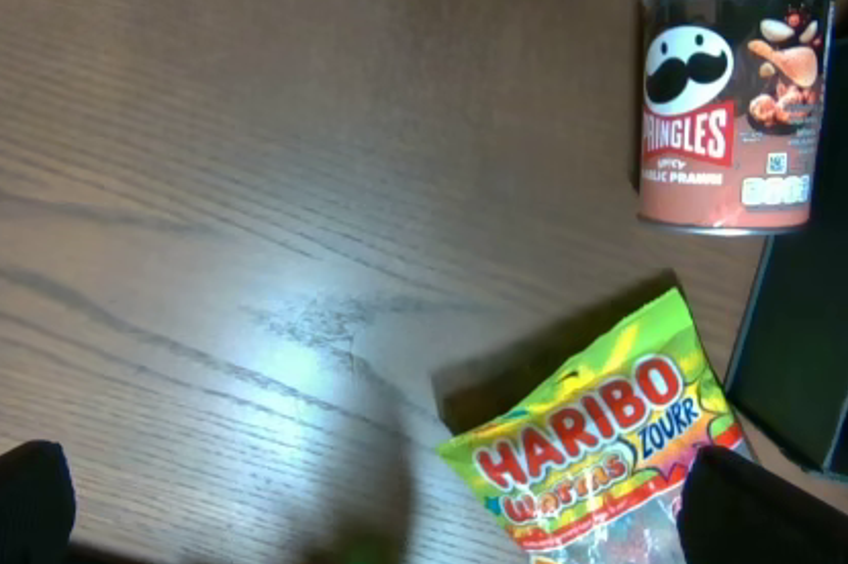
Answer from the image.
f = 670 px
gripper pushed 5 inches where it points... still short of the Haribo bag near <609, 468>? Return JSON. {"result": true}
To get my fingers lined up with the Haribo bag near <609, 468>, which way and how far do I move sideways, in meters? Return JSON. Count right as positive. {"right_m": 0.118}
